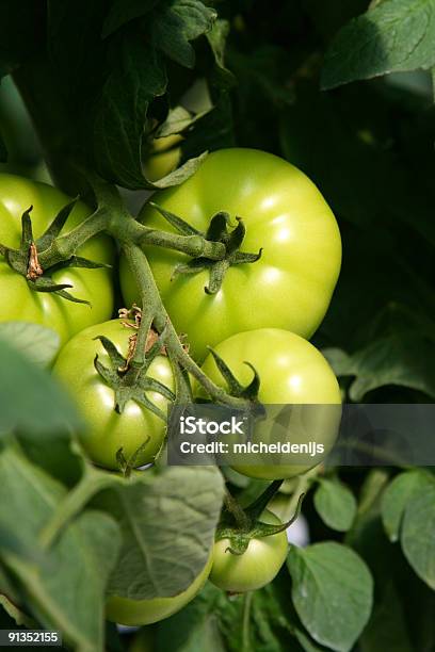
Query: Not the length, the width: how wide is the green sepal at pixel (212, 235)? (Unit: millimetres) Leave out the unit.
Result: 32
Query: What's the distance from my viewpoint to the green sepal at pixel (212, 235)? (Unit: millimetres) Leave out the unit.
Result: 538
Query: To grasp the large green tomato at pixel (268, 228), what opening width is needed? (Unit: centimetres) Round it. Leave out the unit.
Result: 8
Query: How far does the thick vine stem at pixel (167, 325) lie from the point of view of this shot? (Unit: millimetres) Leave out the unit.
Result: 511
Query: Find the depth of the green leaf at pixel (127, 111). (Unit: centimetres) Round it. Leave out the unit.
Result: 53
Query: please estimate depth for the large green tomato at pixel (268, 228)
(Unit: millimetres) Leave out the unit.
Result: 543
